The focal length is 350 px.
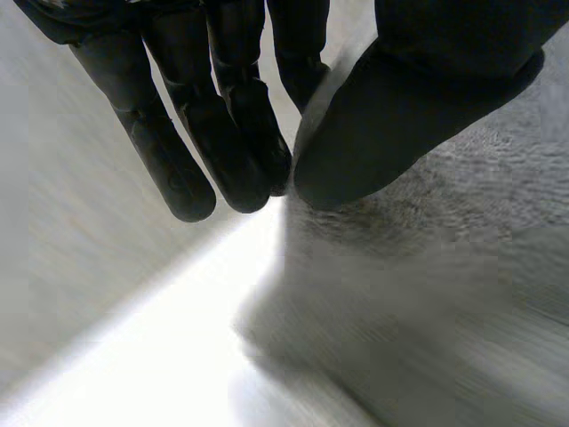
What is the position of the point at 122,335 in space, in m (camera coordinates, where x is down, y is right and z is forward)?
(0.195, -0.266, 0.566)

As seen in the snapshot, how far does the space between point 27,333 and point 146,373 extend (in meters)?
0.203

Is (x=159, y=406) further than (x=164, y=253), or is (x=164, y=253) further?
(x=164, y=253)

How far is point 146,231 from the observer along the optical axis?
0.584m

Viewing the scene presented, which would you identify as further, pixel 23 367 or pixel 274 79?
pixel 274 79

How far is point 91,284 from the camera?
54.4cm

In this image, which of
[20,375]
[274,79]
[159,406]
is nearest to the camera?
[159,406]

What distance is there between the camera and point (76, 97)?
0.531m

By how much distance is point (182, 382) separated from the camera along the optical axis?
1.308 feet

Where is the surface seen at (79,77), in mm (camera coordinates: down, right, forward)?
(-214, -317, 533)

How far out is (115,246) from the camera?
561mm

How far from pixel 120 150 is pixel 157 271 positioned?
8.23 inches

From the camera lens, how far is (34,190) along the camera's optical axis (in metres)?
0.507

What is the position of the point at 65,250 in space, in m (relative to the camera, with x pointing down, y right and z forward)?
(0.052, -0.335, 0.527)

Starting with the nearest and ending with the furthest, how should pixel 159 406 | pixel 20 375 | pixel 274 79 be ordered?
pixel 159 406 → pixel 20 375 → pixel 274 79

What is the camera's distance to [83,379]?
53.2cm

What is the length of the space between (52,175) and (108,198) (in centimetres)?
8.1

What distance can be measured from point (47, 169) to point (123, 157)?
10.7 centimetres

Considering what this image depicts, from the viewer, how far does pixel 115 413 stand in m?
0.416

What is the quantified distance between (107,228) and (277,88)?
40.9 centimetres

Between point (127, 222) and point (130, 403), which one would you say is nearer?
point (130, 403)

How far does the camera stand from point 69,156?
1.733 feet

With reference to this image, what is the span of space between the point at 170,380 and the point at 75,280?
0.789ft
